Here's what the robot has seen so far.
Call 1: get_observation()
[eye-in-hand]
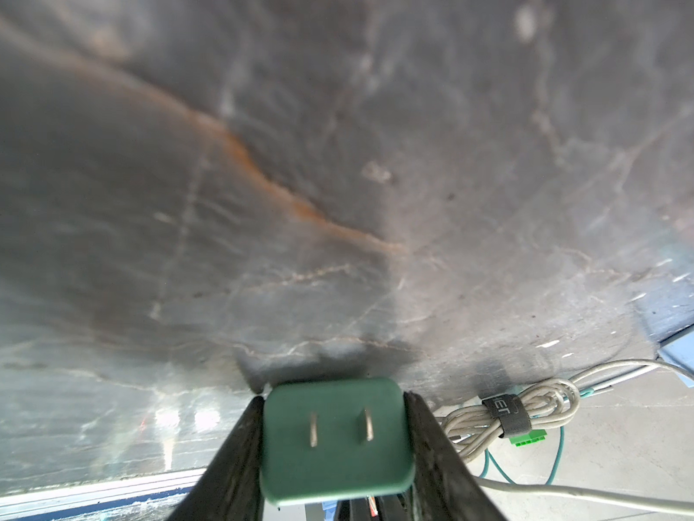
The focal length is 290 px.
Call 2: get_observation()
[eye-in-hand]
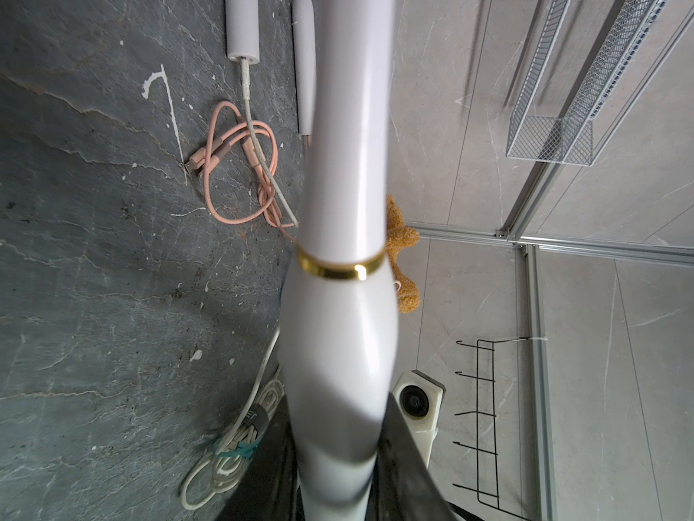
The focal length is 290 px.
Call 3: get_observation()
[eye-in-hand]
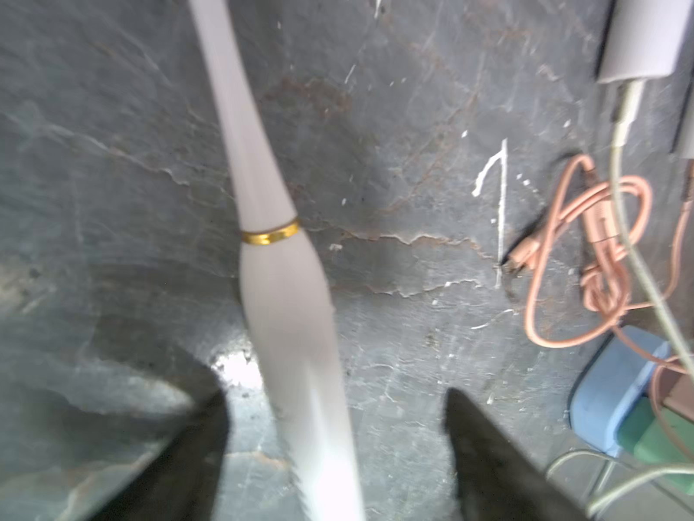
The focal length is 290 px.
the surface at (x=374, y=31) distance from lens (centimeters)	8
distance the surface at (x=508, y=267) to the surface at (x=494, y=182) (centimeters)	5
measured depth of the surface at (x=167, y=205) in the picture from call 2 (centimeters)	19
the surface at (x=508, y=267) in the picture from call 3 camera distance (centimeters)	15
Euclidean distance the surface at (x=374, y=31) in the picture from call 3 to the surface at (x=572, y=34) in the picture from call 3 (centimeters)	10
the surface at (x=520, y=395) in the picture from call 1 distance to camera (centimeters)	25
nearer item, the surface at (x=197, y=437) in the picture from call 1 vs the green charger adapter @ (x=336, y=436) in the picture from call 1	green charger adapter @ (x=336, y=436) in the picture from call 1
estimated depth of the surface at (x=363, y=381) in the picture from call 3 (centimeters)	13
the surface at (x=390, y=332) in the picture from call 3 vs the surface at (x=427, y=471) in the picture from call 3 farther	surface at (x=427, y=471) in the picture from call 3
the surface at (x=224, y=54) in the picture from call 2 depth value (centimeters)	22
